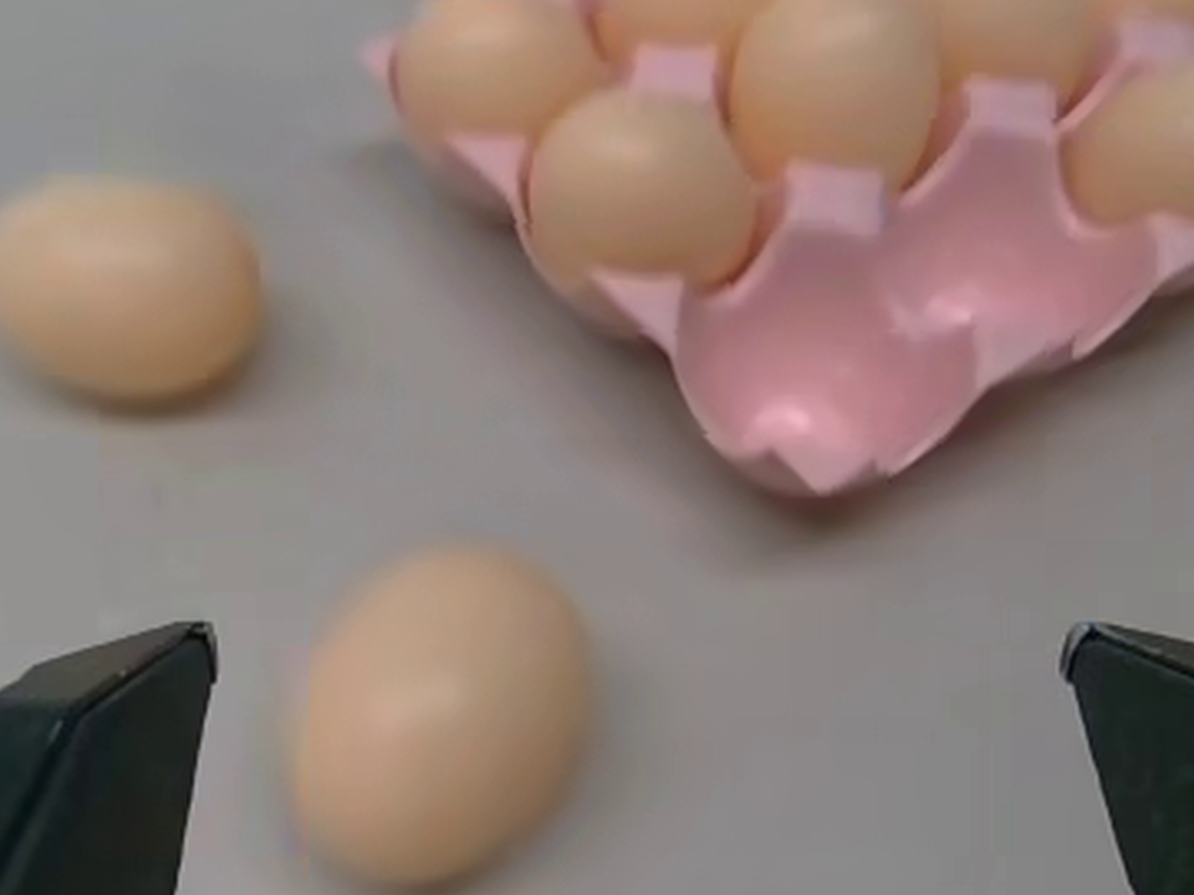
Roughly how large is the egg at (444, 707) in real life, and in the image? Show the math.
Actual size: about 4.6 cm
Edges: (398, 885), (486, 551)
Size in pixels = sqrt((486 - 398)^2 + (885 - 551)^2) = 345 px
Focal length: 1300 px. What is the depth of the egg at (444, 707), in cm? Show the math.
Distance = focal length * actual size / size in pixels = 1300 * 4.6 / 345 = 17.3 cm
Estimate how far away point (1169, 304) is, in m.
0.266
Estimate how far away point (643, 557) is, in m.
0.216
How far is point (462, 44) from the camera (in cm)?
23.4
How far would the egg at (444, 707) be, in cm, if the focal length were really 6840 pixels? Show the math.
Distance = focal length * actual size / size in pixels = 6840 * 4.6 / 345 = 91.2 cm
